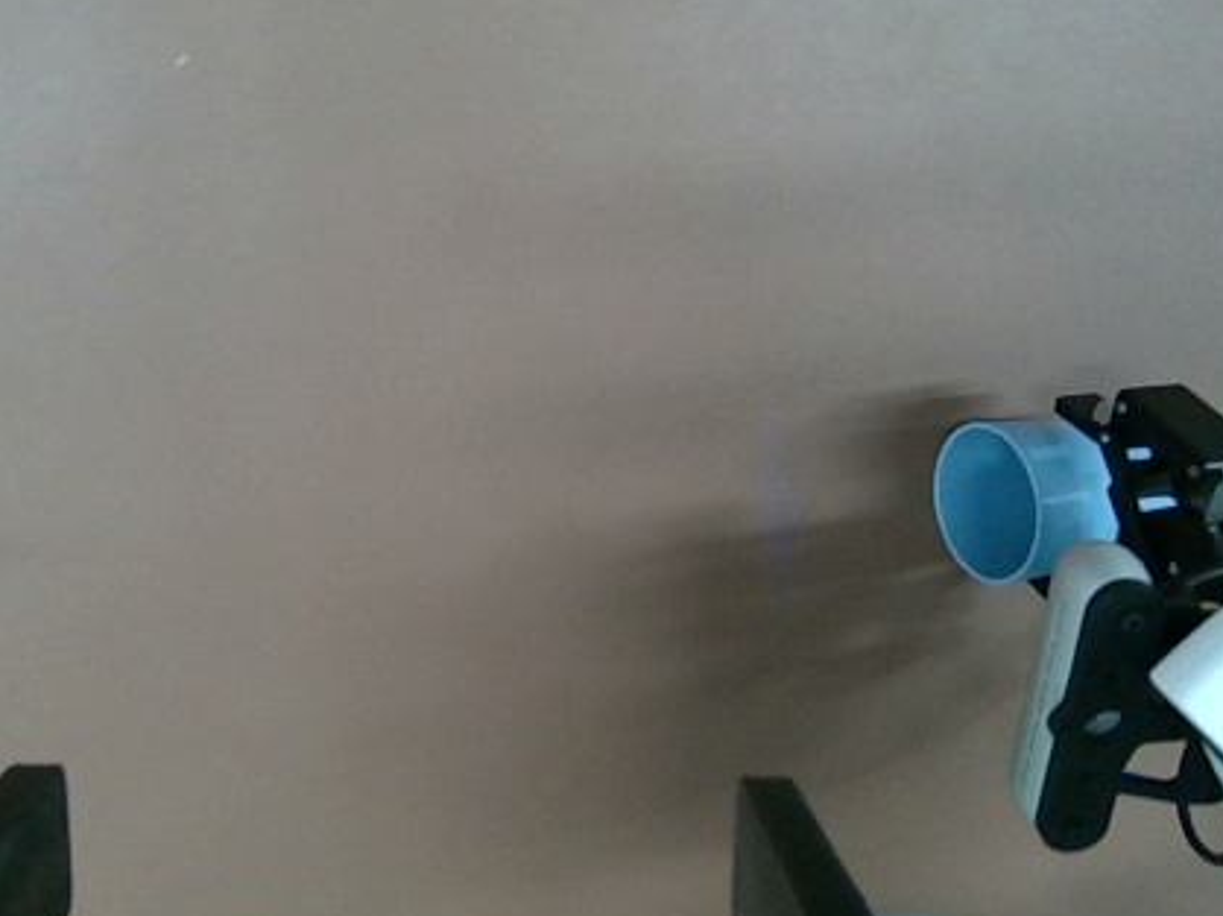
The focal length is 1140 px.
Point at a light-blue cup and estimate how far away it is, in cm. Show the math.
Position in the image: (1022, 487)
Endpoints: (1008, 421), (1036, 574)
Size in pixels = √((1036 - 1008)² + (574 - 421)²) = 156 px
Real size ≈ 6.4 cm
Depth = focal length · real size / size in pixels = 1140 · 6.4 / 156 = 46.8 cm
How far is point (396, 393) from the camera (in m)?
0.539
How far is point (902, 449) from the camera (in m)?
0.578
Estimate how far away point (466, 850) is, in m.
0.598
